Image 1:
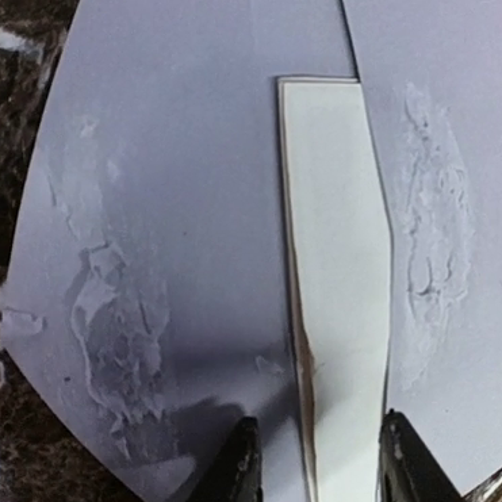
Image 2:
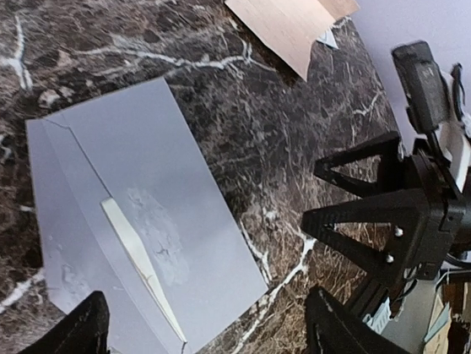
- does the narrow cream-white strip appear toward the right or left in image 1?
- right
